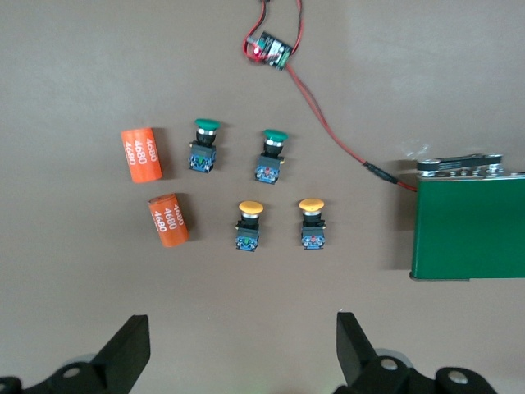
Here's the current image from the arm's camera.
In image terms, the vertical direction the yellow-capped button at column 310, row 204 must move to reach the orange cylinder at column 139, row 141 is up.
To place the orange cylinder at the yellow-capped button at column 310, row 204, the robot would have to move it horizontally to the right in the image.
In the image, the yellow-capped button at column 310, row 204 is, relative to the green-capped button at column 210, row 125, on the right.
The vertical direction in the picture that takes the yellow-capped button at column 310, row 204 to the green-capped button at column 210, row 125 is up.
